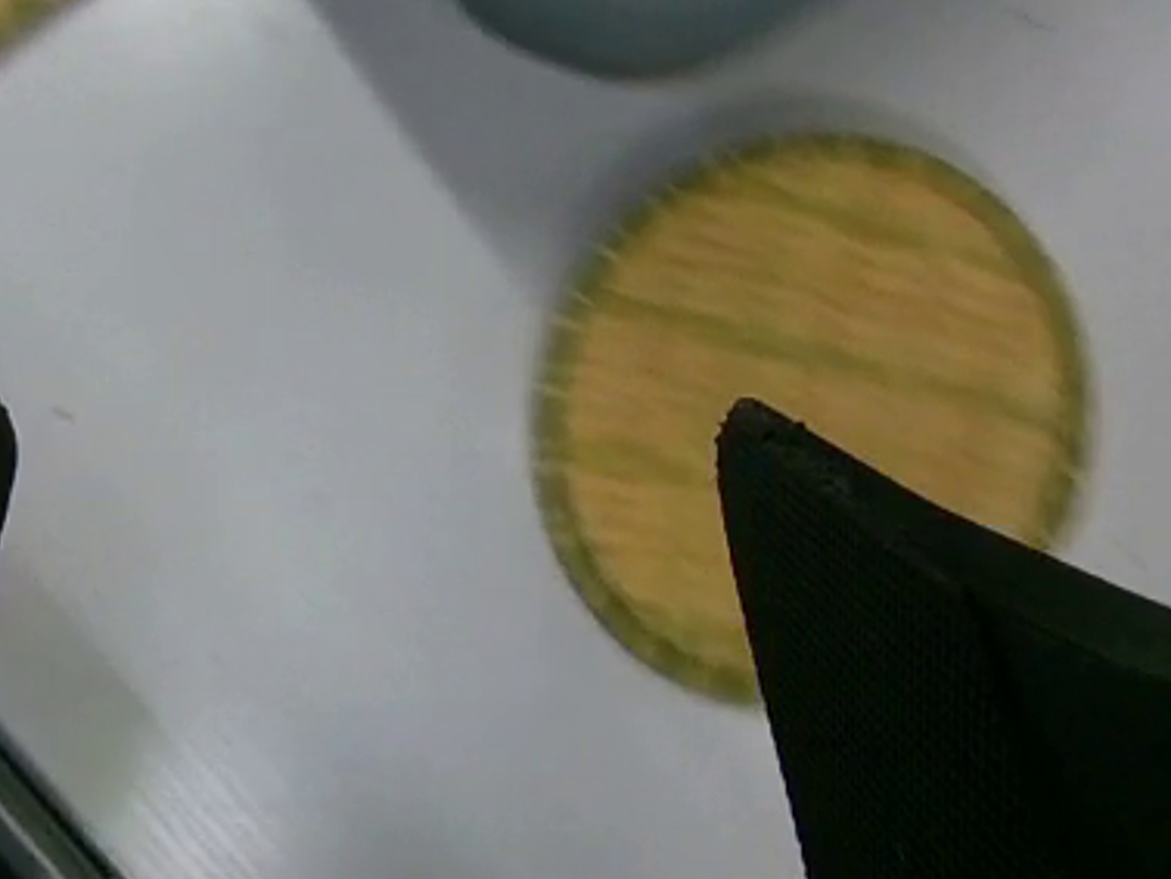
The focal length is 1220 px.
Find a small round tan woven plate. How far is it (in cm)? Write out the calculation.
Pixel: (833, 277)
Endpoints: (547, 520), (1052, 265)
Apparent span = √((1052 - 547)² + (520 - 265)²) = 566 px
True span ≈ 17.6 cm
Depth = focal length × true span / apparent span = 1220 × 17.6 / 566 = 37.9 cm
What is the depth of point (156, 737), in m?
0.38
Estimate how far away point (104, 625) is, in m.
0.37
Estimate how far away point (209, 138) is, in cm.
36.4
